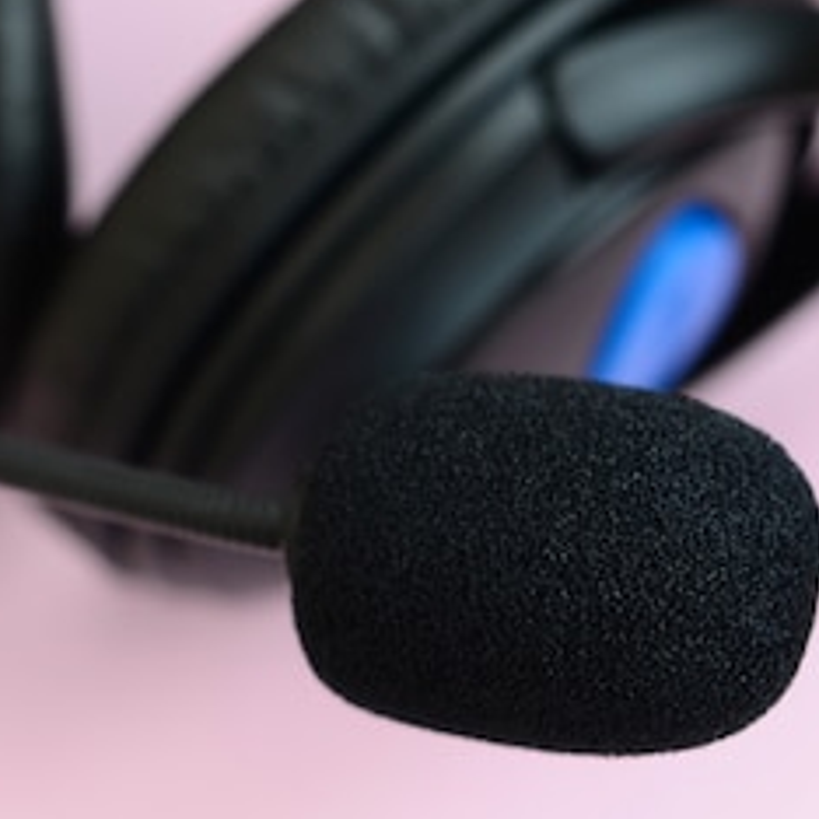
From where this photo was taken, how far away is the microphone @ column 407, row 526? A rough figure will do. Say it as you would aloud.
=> Two hundred seventy-three millimetres.
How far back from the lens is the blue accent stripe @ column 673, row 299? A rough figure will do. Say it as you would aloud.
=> Three hundred fifty-three millimetres.
